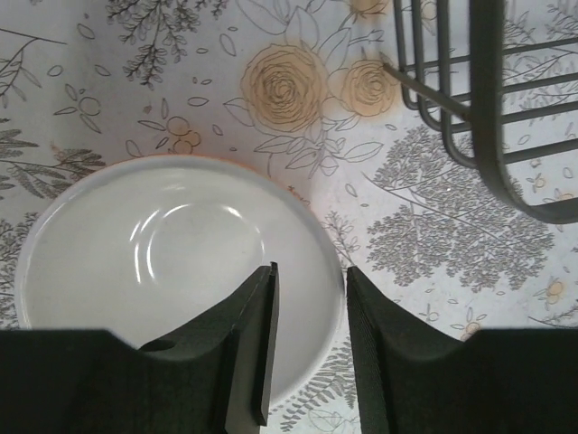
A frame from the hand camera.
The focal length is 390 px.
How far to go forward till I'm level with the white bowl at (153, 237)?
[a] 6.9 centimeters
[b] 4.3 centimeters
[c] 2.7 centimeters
[c] 2.7 centimeters

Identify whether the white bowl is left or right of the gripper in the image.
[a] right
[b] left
[b] left

